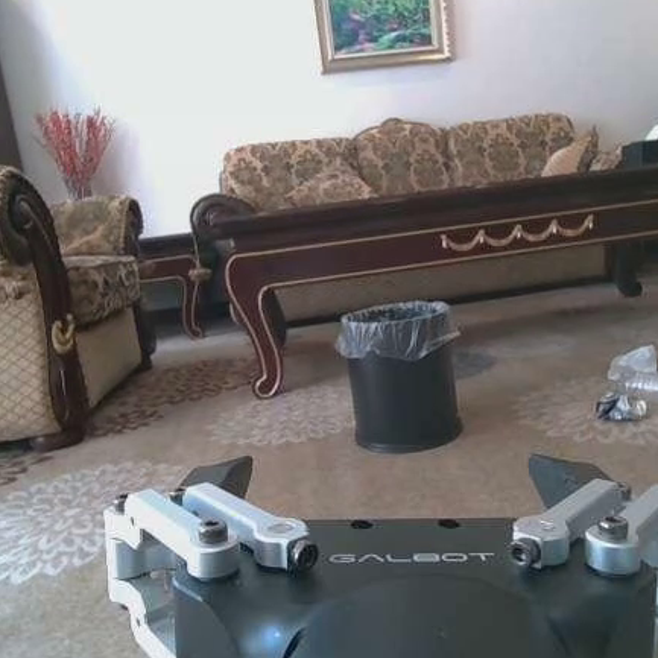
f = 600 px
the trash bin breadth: 7.8 inches
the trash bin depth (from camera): 44.2 inches
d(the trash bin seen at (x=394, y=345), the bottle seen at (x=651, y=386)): 22.0 inches
